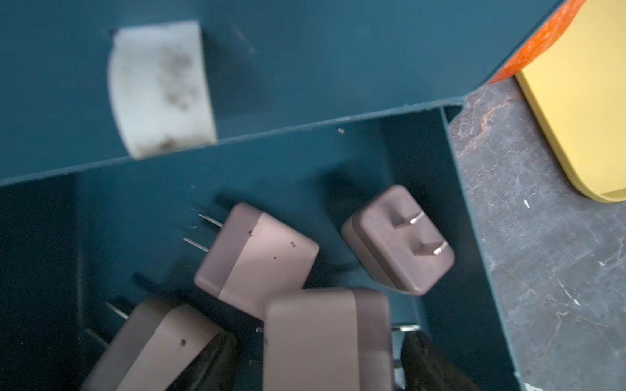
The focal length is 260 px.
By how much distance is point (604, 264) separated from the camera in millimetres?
238

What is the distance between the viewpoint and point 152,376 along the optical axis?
0.343 ft

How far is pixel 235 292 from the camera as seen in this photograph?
0.115 meters

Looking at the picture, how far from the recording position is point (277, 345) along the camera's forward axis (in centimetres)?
8.8

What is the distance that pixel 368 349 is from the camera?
0.294 feet

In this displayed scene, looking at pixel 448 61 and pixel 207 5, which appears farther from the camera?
pixel 448 61

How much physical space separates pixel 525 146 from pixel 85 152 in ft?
1.161

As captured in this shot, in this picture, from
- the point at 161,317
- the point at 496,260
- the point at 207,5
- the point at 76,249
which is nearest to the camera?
the point at 207,5

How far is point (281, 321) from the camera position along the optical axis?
0.090m

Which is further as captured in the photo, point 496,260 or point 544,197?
point 544,197

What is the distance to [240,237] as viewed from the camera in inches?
4.73

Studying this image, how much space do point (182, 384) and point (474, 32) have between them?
0.112m

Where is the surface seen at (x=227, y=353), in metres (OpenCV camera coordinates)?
(-0.029, 0.050, 0.088)

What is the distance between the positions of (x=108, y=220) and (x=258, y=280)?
0.092m

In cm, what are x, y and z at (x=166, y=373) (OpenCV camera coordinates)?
(-5.9, 6.8, 10.5)

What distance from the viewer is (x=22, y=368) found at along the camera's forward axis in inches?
3.97

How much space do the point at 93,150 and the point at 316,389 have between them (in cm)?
9.4

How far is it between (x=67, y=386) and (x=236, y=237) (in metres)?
0.099

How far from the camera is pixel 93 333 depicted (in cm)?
12.9

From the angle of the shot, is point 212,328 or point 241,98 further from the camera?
point 212,328

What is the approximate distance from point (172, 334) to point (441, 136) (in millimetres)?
136

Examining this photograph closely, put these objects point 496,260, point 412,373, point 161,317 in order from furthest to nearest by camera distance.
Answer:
1. point 496,260
2. point 161,317
3. point 412,373

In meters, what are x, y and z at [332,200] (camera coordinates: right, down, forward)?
(0.012, 0.003, 0.154)
